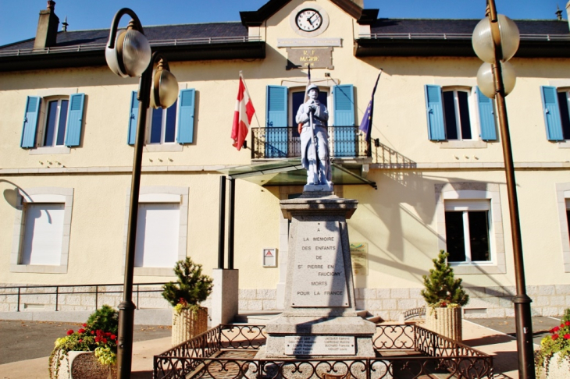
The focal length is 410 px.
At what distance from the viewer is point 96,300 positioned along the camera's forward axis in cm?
1098

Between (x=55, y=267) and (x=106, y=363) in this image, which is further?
(x=55, y=267)

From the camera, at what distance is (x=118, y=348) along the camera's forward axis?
144 inches

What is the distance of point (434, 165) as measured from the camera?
11.8 m

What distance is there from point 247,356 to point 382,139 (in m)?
8.15

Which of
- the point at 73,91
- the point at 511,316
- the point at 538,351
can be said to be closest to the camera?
the point at 538,351

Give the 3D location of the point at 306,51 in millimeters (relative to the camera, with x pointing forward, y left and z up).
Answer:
(12773, -665, 4265)

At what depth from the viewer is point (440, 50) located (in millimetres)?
12422

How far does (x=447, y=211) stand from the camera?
11812 mm

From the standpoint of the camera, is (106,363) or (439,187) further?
(439,187)

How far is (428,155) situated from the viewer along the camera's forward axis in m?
12.0

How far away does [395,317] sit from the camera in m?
11.0

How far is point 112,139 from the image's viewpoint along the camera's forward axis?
12.7 m

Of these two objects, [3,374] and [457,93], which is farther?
[457,93]

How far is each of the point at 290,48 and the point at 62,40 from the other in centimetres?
869

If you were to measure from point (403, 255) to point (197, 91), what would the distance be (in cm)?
782

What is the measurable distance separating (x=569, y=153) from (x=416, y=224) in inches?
198

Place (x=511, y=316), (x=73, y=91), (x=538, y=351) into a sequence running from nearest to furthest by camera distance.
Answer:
(x=538, y=351) < (x=511, y=316) < (x=73, y=91)

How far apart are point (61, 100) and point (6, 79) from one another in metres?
1.99

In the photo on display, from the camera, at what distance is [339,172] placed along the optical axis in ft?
35.7

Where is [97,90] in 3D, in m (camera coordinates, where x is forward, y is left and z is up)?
(13.05, 5.92, 3.15)

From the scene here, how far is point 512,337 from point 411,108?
685 cm

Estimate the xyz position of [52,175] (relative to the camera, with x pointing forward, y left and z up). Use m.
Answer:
(12.54, 7.06, 0.42)
